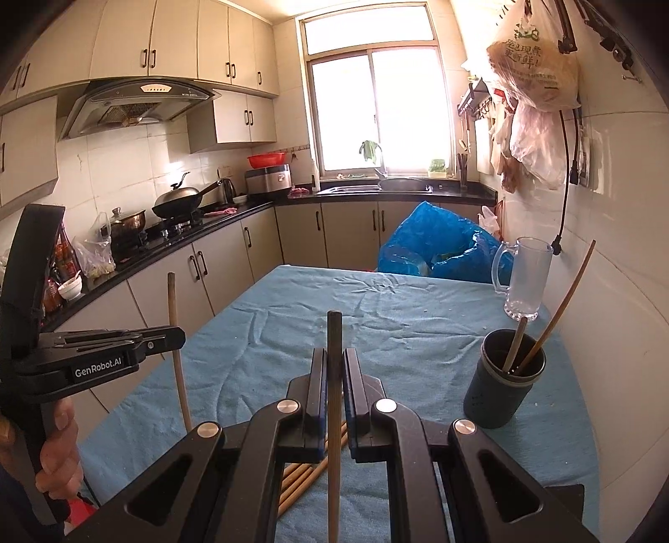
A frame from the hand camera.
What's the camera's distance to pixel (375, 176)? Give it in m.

1.92

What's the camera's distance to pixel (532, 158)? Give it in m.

0.45

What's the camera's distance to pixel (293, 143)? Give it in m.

1.93

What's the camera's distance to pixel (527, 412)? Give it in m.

0.23

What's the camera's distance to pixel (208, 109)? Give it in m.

1.26

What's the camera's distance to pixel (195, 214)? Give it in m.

1.32

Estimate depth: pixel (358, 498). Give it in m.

0.19

